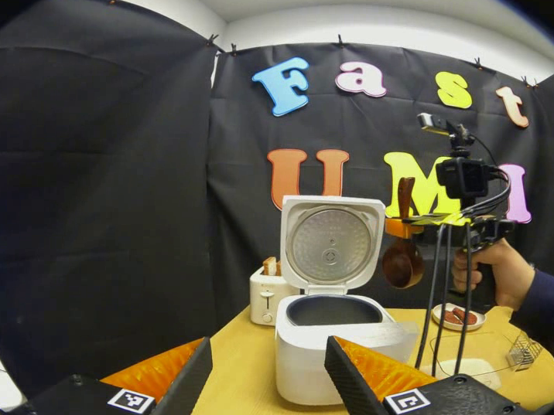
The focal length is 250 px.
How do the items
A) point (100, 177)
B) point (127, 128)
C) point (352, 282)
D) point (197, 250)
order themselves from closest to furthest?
point (352, 282), point (100, 177), point (127, 128), point (197, 250)

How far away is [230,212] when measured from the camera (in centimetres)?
96.5

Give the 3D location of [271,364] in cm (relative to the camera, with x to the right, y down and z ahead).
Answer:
(-1.3, 37.5, 42.3)

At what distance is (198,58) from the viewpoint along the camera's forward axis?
0.901 m

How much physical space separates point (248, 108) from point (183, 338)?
113.6 cm

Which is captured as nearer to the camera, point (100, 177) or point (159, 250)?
point (100, 177)

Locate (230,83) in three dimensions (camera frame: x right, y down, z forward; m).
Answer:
(-0.216, -0.674, 1.025)

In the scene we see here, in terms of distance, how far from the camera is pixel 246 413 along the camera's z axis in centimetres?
25.9

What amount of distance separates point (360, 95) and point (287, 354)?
3.563ft

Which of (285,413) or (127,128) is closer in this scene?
(285,413)

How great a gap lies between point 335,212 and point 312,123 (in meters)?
0.619

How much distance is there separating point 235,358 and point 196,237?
1.895ft

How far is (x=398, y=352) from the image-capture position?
0.249 metres

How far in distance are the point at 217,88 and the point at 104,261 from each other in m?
0.957

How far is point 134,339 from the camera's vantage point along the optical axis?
0.638 m

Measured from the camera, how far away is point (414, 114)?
0.879m

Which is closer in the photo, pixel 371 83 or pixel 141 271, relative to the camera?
pixel 141 271

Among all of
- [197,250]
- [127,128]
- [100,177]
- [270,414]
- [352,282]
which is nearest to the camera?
[270,414]

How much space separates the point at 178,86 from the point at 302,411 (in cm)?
119.0

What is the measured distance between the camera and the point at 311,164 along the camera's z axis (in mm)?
957

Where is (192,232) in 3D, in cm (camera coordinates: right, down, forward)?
(-32.4, 10.2, 90.0)

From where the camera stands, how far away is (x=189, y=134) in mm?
897

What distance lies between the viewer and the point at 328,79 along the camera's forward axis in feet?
3.155
